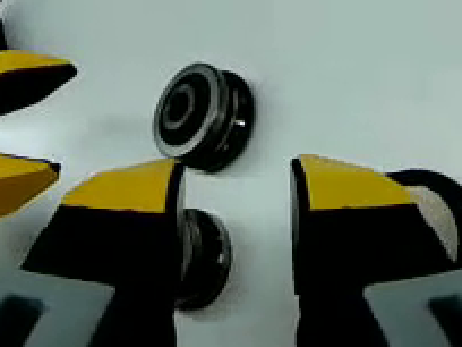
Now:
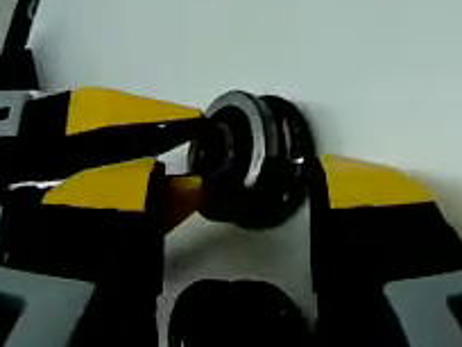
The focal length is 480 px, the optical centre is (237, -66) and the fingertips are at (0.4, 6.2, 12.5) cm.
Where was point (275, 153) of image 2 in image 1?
[224, 115]
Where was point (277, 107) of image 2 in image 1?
[231, 80]
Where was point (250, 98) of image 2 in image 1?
[213, 70]
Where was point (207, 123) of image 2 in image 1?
[175, 85]
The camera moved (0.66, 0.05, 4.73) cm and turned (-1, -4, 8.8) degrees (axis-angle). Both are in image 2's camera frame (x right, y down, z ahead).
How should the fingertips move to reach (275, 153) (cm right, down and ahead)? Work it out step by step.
Same point in image 1: (224, 115)
Lens distortion: too large to triangulate
Depth by eye ≈ 12.0 cm
Right of the camera ≈ 1.0 cm
Down from the camera ≈ 5.9 cm
From the fingertips = (right, down, depth) − fingertips = (1.0, 5.9, 12.0) − (0.4, 6.2, 12.5) = (0.6, -0.3, -0.5) cm
If I closed now, would that point be between the fingertips? yes
